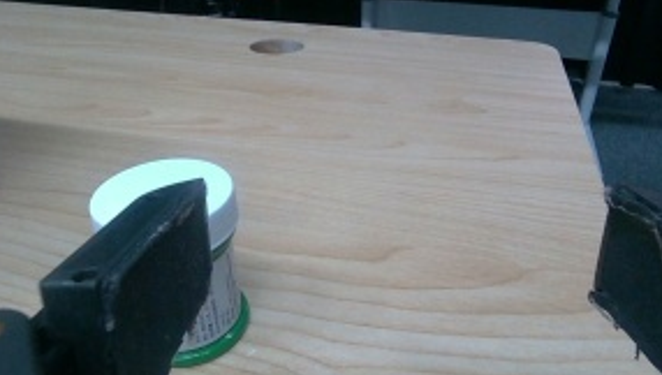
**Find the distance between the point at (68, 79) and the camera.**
From the viewpoint of this photo, the point at (68, 79) is 0.383 m away.

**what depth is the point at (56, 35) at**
The z-distance from the camera to the point at (56, 35) is 0.487 m.

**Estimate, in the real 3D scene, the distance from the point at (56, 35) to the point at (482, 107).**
A straight line from the point at (56, 35) to the point at (482, 107) would be 0.405 m long.

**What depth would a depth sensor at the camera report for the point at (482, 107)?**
Looking through the camera, the point at (482, 107) is about 0.332 m away.

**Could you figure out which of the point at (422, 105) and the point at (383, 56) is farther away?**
Seen from the camera, of the point at (422, 105) and the point at (383, 56) the further one is the point at (383, 56).

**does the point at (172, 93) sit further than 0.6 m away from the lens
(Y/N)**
N.

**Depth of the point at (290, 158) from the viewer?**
From the lens, the point at (290, 158) is about 0.275 m away.

